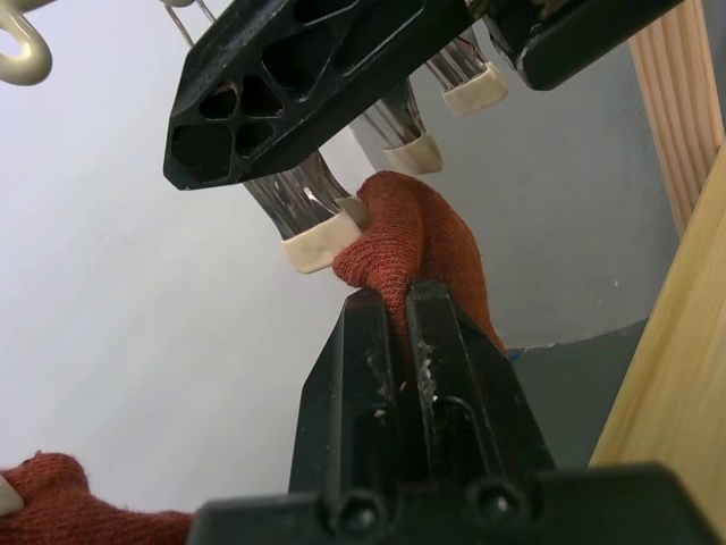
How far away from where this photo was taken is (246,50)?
0.069 metres

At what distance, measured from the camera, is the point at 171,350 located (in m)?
0.733

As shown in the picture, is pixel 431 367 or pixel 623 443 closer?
pixel 431 367

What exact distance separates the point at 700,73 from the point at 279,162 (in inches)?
17.94

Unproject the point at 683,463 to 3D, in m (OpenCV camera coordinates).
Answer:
(0.143, 0.086, 0.201)

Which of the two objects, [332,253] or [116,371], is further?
[116,371]

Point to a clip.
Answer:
[311,220]

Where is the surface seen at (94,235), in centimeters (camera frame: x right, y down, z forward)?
(-40.8, -5.8, 65.7)

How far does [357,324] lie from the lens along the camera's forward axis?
79mm

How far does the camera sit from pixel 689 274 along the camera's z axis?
0.937 feet

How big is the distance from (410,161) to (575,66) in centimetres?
8.6

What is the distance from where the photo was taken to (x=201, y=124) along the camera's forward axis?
7.7 cm

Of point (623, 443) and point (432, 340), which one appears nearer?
point (432, 340)

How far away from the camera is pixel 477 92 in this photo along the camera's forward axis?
0.159m

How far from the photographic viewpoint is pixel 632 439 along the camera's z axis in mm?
221

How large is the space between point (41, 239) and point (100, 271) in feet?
0.285

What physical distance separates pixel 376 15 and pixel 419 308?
4.8cm

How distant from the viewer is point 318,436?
0.065m
